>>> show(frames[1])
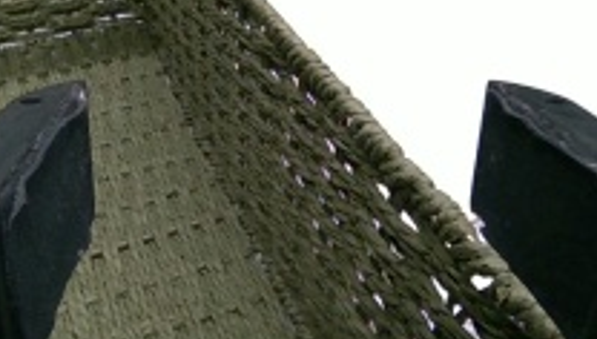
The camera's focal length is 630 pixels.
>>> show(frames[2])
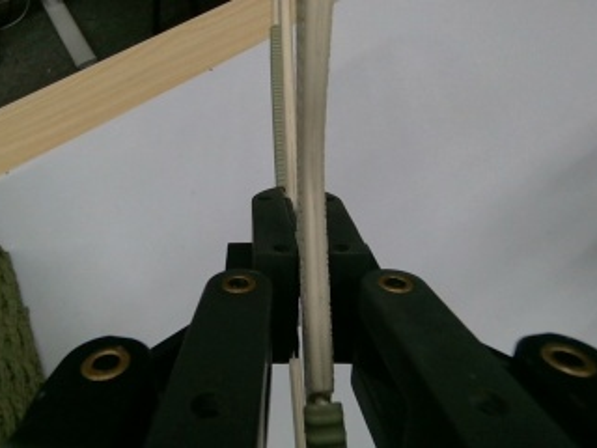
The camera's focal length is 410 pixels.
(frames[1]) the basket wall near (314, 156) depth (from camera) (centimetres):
20.2
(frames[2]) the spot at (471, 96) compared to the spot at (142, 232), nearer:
spot at (142, 232)
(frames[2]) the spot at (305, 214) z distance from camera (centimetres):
7.8
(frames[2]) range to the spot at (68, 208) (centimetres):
30.5
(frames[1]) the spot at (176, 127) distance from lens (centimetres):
33.8
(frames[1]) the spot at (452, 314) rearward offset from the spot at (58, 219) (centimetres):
6.7
